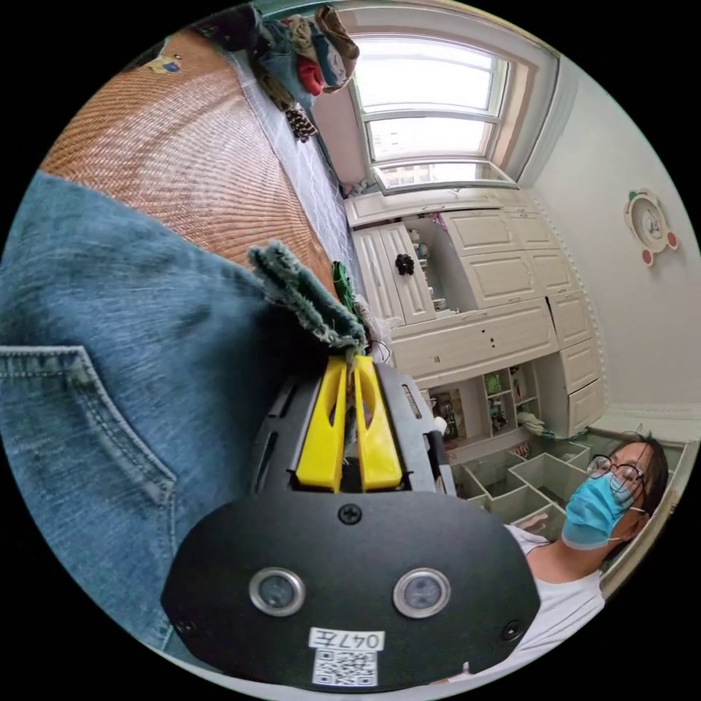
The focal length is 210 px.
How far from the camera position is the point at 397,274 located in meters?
2.454

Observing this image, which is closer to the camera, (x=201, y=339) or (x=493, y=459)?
(x=201, y=339)

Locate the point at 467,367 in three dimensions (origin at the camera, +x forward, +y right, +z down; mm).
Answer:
(2186, 1344, 132)

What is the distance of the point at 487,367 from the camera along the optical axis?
7.031 ft

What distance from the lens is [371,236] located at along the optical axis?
257.9 cm

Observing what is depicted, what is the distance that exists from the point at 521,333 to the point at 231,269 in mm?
2975

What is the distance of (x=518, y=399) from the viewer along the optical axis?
104.75 inches

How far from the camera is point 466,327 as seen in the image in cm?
223.4

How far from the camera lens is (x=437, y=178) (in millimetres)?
2369

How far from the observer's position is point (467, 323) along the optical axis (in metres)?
2.234

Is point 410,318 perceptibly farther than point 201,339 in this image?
Yes

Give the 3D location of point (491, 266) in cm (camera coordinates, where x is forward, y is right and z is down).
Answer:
(223.9, 185.5, -119.7)

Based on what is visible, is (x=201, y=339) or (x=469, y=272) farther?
(x=469, y=272)

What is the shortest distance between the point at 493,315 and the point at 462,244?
104.5cm

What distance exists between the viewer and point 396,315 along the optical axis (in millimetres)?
2391

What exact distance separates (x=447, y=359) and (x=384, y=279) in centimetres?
124.6

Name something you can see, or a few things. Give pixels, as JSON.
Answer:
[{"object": "back pocket", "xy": [87, 423]}, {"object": "white shirt", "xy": [562, 606]}]

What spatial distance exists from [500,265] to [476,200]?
1193 millimetres
